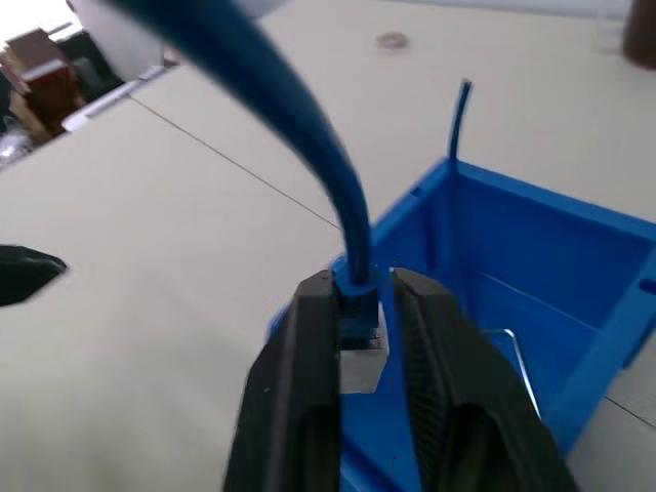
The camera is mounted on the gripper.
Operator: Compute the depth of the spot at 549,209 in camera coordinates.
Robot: Somewhere near 7.5 inches.
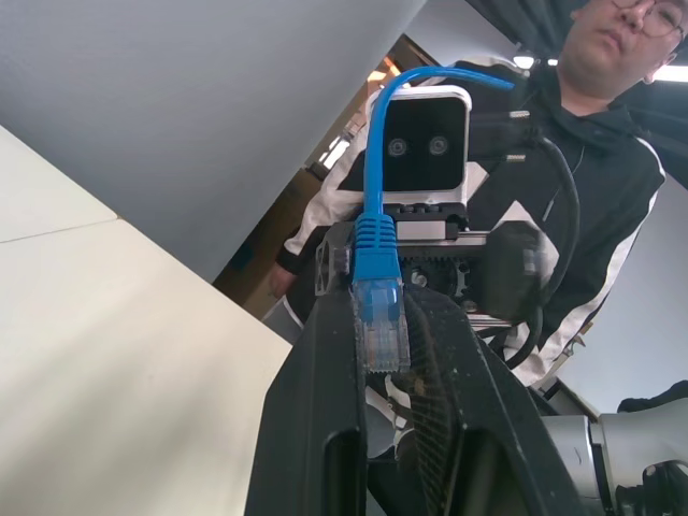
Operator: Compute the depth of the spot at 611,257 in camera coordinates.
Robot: Somewhere near 30.8 inches.
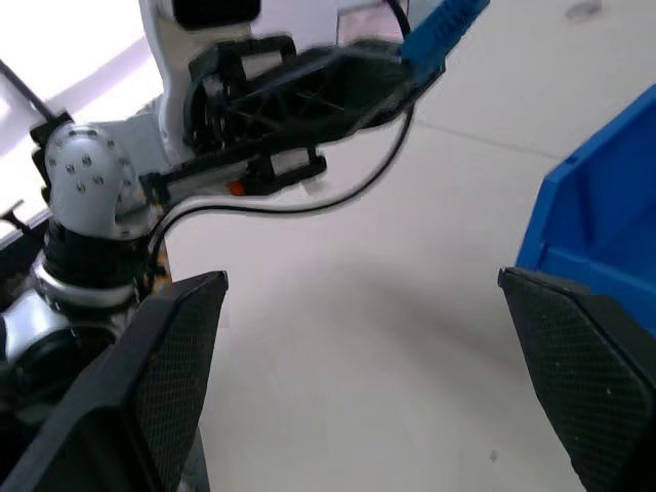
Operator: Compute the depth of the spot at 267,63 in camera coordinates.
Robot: Somewhere near 5.9 inches.
